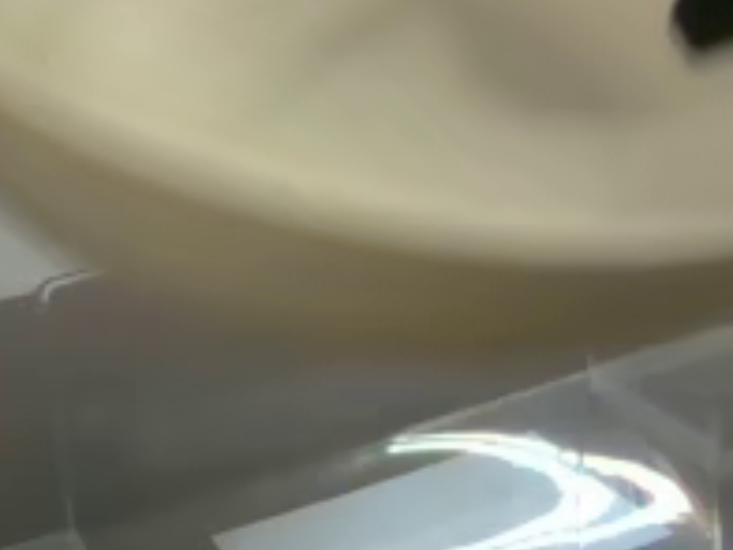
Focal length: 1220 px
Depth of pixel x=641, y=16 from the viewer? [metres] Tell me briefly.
About 0.299 m from the camera.
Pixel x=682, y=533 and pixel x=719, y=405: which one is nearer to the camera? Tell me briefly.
Pixel x=682, y=533.
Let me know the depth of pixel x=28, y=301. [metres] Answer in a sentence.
It's roughly 0.362 m from the lens.
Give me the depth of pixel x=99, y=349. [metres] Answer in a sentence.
It's roughly 0.380 m from the lens.
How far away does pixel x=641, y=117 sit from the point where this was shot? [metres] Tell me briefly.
0.287 m, roughly.
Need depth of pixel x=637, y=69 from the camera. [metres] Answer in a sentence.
It's roughly 0.294 m from the lens.
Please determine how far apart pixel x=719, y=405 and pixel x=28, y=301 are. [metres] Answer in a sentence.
They're about 0.247 m apart.
